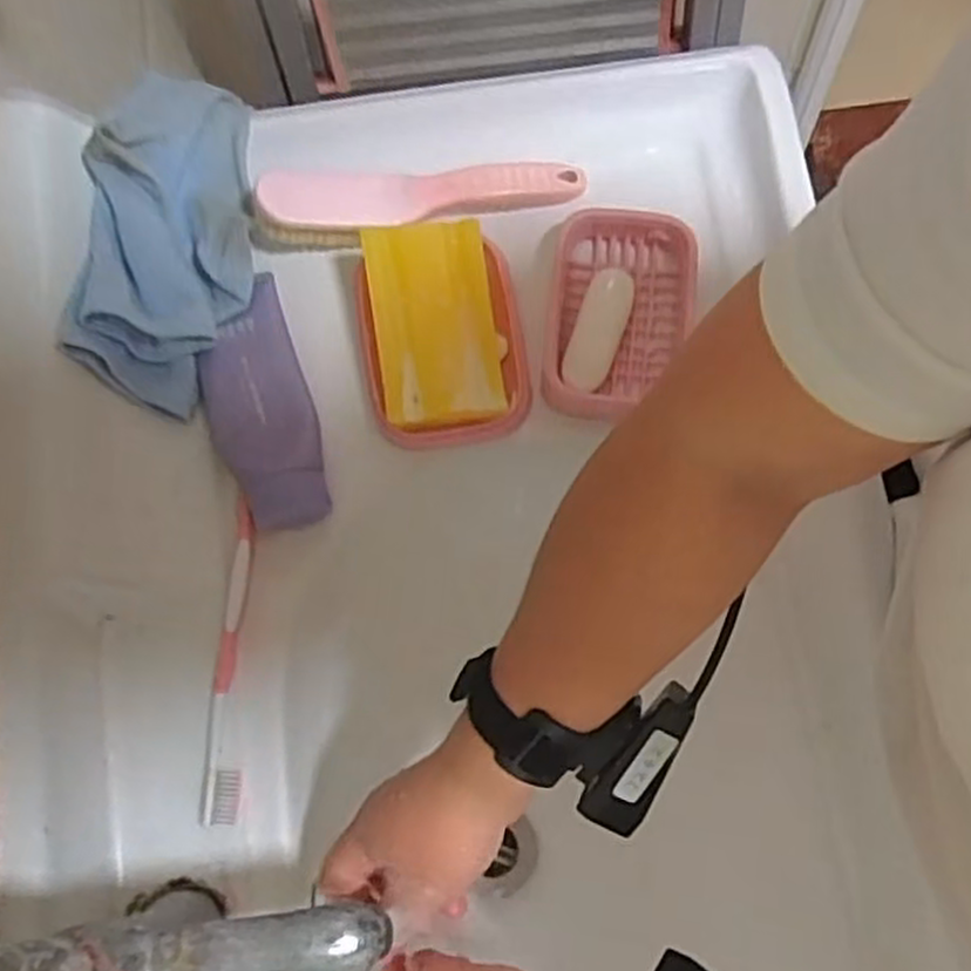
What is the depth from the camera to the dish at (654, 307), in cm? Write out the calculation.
Edges: (614, 208), (614, 420)
Real span across the view ~ 12.8 cm
Span in the image = 420 - 208 = 212 px
Focal length ~ 870 px
Distance from the camera = focal length * real span / span in the image = 870 * 12.8 / 212 = 52.5 cm
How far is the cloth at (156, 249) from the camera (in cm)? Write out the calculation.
Edges: (189, 80), (147, 408)
Real span across the view ~ 18.9 cm
Span in the image = sqrt((189 - 147)**2 + (408 - 80)**2) = 331 px
Distance from the camera = focal length * real span / span in the image = 870 * 18.9 / 331 = 49.7 cm
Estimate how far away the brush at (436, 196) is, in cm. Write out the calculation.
Edges: (252, 209), (578, 198)
Real span across the view ~ 19.5 cm
Span in the image = sqrt((578 - 252)**2 + (209 - 198)**2) = 326 px
Distance from the camera = focal length * real span / span in the image = 870 * 19.5 / 326 = 52.0 cm
